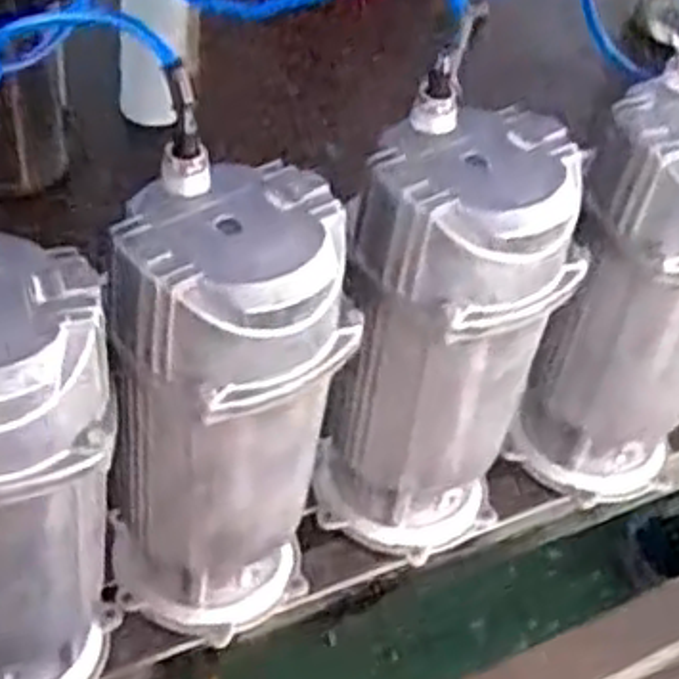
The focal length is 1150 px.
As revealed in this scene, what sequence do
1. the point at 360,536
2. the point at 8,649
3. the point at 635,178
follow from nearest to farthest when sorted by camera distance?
the point at 8,649 → the point at 635,178 → the point at 360,536

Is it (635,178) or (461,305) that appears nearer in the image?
(461,305)

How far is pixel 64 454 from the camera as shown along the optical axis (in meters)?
0.55

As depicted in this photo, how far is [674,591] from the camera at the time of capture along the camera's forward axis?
2.692 feet

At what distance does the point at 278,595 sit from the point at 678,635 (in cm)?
27.8

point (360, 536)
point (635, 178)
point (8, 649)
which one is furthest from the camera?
point (360, 536)

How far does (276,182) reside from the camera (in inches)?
24.58

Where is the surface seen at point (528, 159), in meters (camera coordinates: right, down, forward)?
(0.106, -0.101, 0.670)

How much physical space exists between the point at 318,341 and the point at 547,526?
37.2cm

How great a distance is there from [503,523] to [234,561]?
9.42 inches

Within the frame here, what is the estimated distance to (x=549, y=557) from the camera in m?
1.92

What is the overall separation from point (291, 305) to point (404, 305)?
115 millimetres

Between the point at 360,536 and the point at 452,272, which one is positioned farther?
the point at 360,536

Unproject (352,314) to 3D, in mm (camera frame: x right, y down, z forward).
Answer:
(6, -13, 629)

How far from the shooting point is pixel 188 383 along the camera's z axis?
59.6cm

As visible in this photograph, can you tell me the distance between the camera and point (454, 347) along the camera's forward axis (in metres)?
0.67

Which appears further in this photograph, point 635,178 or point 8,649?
point 635,178

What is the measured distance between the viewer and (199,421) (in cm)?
60.2

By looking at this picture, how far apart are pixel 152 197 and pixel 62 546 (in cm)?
18.9

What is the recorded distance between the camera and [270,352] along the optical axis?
1.923 ft

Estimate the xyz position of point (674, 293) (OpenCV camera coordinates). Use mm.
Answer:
(205, -28, 738)

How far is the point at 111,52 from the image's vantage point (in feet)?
3.67

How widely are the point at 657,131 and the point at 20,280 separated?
38.6 centimetres
